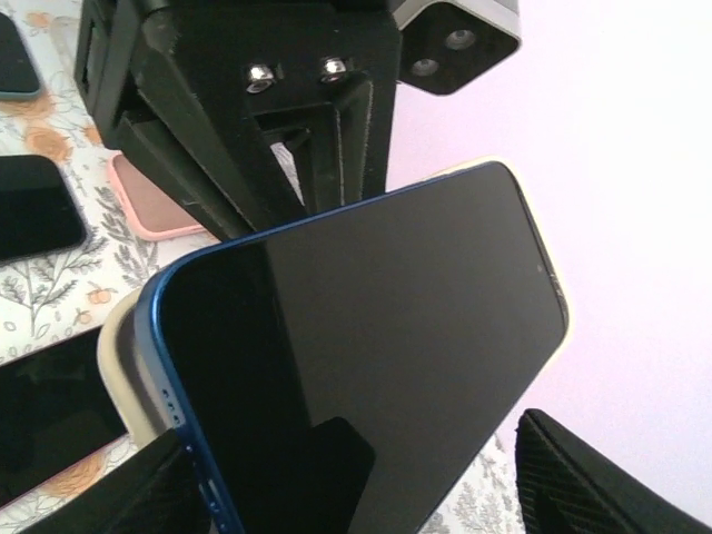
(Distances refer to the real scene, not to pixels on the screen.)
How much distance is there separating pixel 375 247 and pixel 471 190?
5.2cm

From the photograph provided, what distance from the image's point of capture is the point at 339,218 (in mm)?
103

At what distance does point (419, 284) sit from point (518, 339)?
0.048 metres

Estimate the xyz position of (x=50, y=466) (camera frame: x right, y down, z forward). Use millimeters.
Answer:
(-173, 113, 269)

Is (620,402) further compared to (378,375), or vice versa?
(620,402)

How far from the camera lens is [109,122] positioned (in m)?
0.127

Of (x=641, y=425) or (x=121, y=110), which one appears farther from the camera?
(x=641, y=425)

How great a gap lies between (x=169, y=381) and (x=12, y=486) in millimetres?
260

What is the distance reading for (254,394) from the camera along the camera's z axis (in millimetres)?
81

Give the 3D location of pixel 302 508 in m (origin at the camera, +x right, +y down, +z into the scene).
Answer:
(-0.010, 0.043, 0.084)

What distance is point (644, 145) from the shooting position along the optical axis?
0.447m

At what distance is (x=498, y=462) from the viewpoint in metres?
0.581

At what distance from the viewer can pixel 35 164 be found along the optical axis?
327 mm

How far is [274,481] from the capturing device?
8.1cm

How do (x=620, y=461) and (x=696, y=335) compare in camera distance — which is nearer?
(x=696, y=335)

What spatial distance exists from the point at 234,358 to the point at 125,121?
0.254 ft

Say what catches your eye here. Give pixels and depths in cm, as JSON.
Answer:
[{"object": "blue phone", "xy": [377, 345], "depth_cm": 10.4}, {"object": "pink case", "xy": [155, 211], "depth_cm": 37.9}]

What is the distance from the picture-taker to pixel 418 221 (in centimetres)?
12.3
